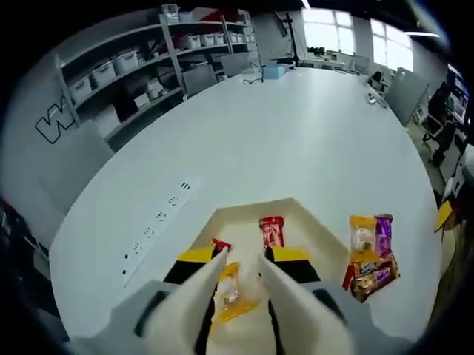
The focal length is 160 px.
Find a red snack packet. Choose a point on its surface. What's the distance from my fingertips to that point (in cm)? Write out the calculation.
Where the fingertips would meet: pixel (237, 238), depth ≈ 12.4 cm
Red snack packet: pixel (270, 225), depth ≈ 20.3 cm
Forward = object depth − fingertip depth = 20.3 − 12.4 = 7.9 cm
Right of the fingertips ≈ 4.4 cm
Down from the fingertips ≈ 1.3 cm
Distance = √(forward² + right² + down²) = √(7.9² + 4.4² + 1.3²) = 9.1 cm
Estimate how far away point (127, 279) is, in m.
0.182
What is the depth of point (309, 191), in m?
0.246
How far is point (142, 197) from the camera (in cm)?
32.0
